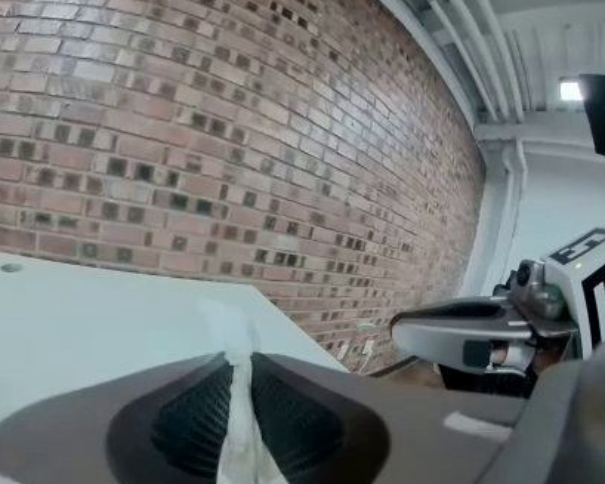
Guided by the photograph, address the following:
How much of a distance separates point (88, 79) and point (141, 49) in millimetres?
168

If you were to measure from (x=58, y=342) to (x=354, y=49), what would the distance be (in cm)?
135.5

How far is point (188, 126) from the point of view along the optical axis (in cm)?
52.2

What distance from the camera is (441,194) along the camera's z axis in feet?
5.375

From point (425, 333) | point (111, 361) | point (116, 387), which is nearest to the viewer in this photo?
point (116, 387)

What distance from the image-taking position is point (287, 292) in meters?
0.880

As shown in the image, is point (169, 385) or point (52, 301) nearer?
point (169, 385)

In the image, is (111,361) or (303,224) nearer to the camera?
(111,361)

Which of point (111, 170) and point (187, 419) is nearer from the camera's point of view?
point (187, 419)

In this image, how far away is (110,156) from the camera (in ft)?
1.338

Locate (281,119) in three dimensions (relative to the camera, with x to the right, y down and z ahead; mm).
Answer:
(-53, -413, 702)

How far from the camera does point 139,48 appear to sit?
37.9 centimetres

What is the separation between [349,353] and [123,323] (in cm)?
128.2

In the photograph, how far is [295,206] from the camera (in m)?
0.810

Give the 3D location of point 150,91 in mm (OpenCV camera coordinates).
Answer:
(-377, -416, 432)

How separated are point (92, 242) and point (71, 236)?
2.38 inches

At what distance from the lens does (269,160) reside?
2.319ft

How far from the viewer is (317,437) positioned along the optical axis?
59 millimetres

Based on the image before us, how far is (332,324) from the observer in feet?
3.666

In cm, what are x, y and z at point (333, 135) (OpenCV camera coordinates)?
(13.6, -41.5, 85.7)

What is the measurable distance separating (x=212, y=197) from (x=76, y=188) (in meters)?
0.384

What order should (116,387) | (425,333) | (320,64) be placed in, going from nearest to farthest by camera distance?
(116,387)
(425,333)
(320,64)

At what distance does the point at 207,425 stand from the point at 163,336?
338mm
